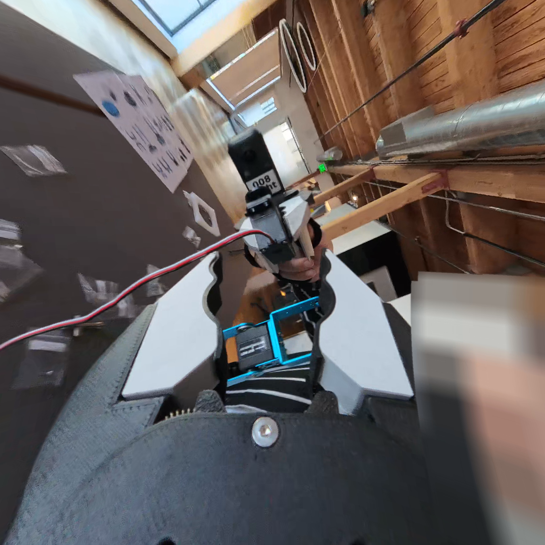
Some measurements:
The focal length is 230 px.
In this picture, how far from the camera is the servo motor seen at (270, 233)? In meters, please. 0.158m.
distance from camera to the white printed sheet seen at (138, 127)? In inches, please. 24.5in.
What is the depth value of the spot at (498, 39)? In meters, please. 1.997m.
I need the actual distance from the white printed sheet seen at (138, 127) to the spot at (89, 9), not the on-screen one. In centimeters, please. 412.7cm.
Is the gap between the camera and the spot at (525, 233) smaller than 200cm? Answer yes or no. No.
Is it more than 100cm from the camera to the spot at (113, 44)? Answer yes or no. Yes.
